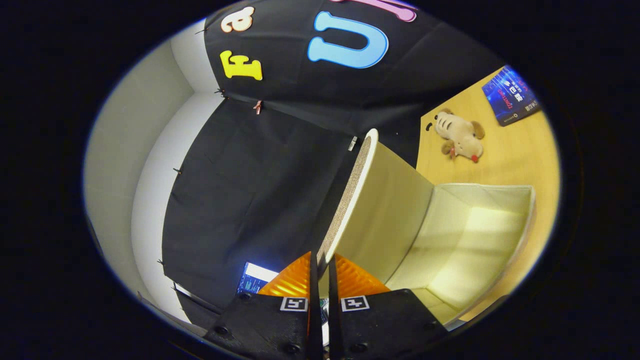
What's the depth to the plush toy dog at (460, 140)?
Options: 7.3 inches | 12.5 inches
12.5 inches

What's the depth to the lit screen at (255, 277)?
Options: 13.6 inches | 19.5 inches | 28.0 inches
28.0 inches

What's the depth to the point at (242, 134)?
Options: 85.4 inches | 39.8 inches | 183.3 inches
39.8 inches

